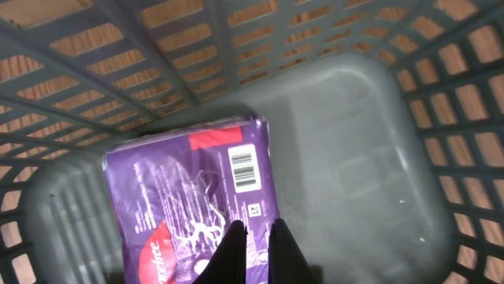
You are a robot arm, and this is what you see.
For the purple packet to line up with the gripper, a person would need to move it in this view to the right.
On the horizontal axis of the image, the grey basket at x=392, y=236 is positioned relative to the gripper on the right.
Considering only the image's vertical axis, the way the purple packet lies from the grey basket at x=392, y=236 is up.
from the camera's view, the grey basket at x=392, y=236 is, relative to the barcode, on the right.
Sliding the barcode over to the grey basket at x=392, y=236 would move it in the image in this vertical direction: down.
